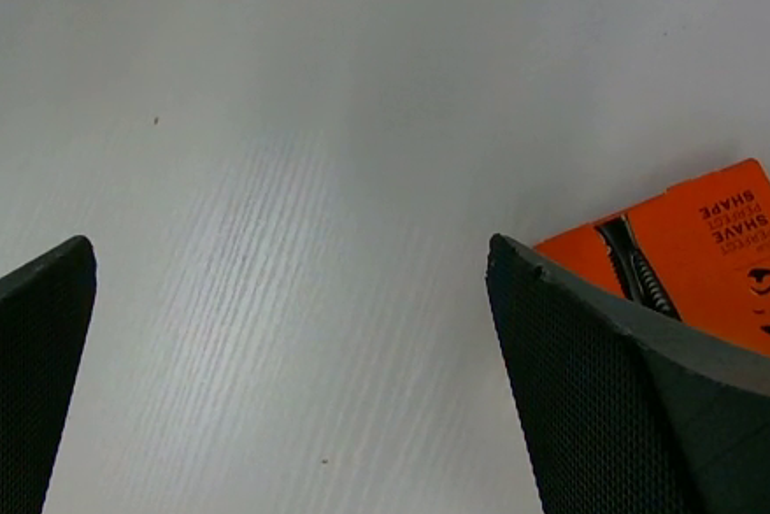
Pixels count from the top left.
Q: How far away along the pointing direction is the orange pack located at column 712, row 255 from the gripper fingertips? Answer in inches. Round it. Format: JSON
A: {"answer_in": 2}
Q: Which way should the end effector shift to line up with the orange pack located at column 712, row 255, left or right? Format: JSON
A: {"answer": "right"}
